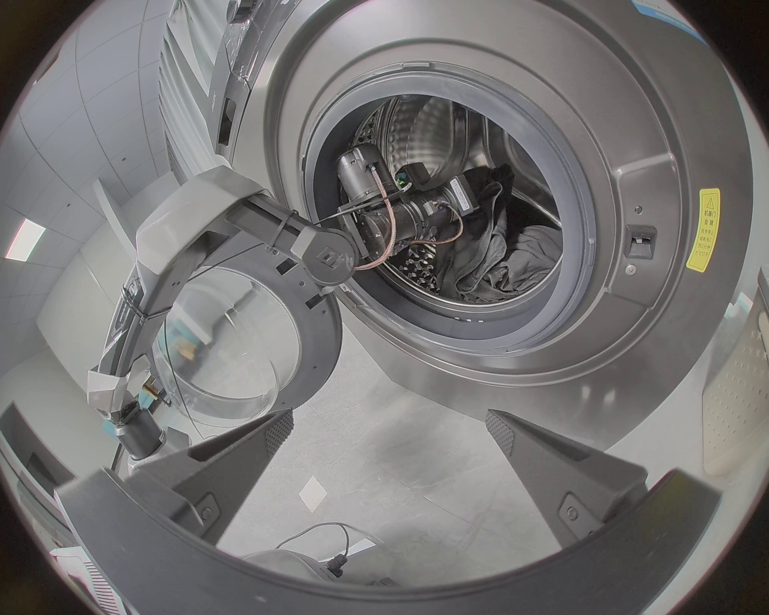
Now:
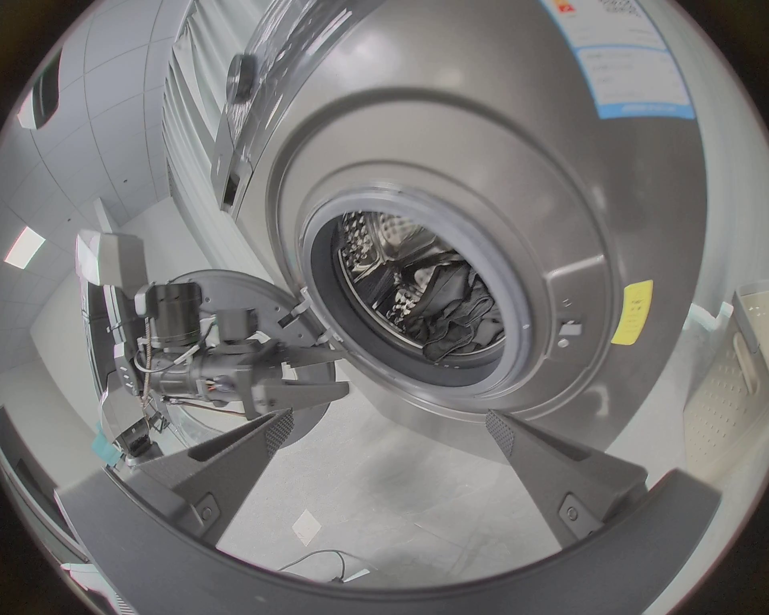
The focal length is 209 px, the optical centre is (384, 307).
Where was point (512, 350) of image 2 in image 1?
[568, 278]
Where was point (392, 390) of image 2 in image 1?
[405, 348]
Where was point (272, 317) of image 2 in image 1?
[271, 262]
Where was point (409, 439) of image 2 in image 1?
[420, 406]
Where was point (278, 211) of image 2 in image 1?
[278, 132]
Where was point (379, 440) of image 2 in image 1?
[388, 406]
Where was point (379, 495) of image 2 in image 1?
[387, 465]
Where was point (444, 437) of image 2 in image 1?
[459, 403]
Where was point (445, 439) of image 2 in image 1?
[460, 406]
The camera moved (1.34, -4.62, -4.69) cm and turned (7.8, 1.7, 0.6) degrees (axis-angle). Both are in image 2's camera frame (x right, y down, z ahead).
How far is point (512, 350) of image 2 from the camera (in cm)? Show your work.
Match in image 1: (568, 278)
Lens distortion: too large to triangulate
Estimated depth ≈ 17.9 cm
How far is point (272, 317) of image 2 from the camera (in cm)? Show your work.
Match in image 1: (271, 262)
Lens distortion: too large to triangulate
Estimated depth ≈ 35.2 cm
